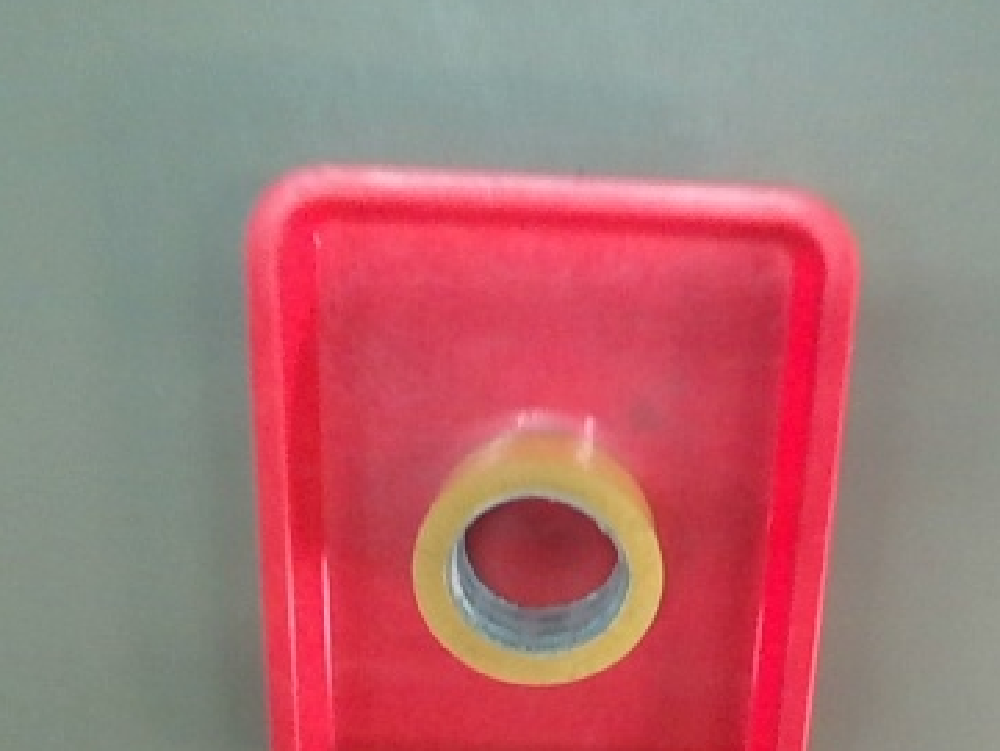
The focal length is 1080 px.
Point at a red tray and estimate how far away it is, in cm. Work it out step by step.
Location: (455, 328)
Opposite edges: (262, 502), (829, 525)
Size in pixels = √((829 − 262)² + (525 − 502)²) = 567 px
Real size ≈ 26.3 cm
Distance = focal length × real size / size in pixels = 1080 × 26.3 / 567 = 50.1 cm
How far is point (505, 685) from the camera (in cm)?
55.2
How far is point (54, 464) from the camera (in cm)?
51.1
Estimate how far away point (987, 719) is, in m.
0.565
